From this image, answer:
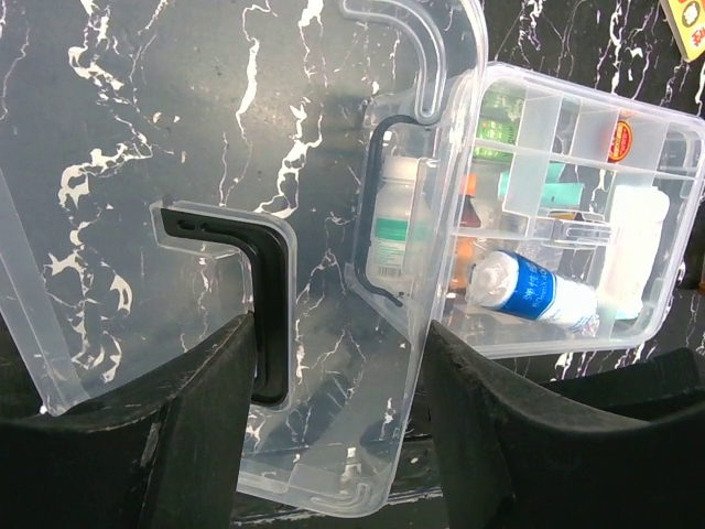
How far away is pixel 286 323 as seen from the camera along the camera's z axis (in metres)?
0.143

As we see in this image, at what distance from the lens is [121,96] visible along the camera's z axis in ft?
0.856

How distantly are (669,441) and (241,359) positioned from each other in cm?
9.5

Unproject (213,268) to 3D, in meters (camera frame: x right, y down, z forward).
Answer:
(-0.094, 0.001, 0.309)

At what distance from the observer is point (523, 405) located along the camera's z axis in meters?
0.071

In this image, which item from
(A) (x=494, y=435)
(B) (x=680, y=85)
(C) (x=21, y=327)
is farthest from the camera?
(B) (x=680, y=85)

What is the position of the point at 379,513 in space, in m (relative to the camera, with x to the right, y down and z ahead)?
(0.035, 0.248, 0.434)

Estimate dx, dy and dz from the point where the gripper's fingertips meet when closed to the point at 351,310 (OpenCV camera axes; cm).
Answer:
(0.8, 1.7, 21.2)

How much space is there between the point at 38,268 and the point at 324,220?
191 mm

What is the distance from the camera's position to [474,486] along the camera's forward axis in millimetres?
80

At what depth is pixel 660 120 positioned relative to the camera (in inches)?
10.16

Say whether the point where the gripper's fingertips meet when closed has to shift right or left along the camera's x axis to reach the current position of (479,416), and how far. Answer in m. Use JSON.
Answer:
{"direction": "right", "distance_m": 0.026}

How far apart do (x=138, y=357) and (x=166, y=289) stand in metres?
0.054

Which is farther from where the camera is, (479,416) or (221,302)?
(221,302)

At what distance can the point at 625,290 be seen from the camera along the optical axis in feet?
0.971

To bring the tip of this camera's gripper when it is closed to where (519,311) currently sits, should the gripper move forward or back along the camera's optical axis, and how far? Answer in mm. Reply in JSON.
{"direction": "forward", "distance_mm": 101}

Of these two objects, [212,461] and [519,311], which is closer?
[212,461]

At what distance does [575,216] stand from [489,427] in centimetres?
22.2

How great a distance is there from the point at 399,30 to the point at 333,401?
305 millimetres

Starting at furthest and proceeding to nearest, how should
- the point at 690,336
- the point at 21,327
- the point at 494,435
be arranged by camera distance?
1. the point at 690,336
2. the point at 21,327
3. the point at 494,435

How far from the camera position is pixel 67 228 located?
0.879ft

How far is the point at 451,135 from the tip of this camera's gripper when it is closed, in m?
0.120

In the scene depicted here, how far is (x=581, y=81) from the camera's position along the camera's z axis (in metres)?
0.387

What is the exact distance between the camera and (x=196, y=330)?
0.316m

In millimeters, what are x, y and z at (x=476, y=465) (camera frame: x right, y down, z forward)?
(24, 37, 79)

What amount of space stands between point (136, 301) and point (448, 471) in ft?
0.848

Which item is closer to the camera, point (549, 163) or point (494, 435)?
point (494, 435)
